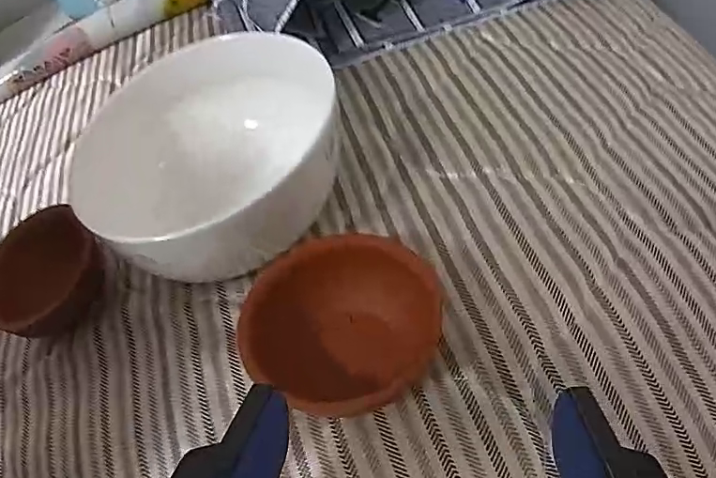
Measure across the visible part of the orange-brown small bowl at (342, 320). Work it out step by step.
True size ≈ 7.1 cm
Opposite edges: (237, 325), (443, 325)
Size in pixels = 443 - 237 = 206 px
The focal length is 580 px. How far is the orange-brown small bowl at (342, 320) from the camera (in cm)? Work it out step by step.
Depth = focal length × true size / size in pixels = 580 × 7.1 / 206 = 20.0 cm
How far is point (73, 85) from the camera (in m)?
0.36
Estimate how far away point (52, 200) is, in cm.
29.0
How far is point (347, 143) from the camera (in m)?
0.28
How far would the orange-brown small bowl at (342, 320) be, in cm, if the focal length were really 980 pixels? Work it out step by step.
Depth = focal length × true size / size in pixels = 980 × 7.1 / 206 = 33.8 cm
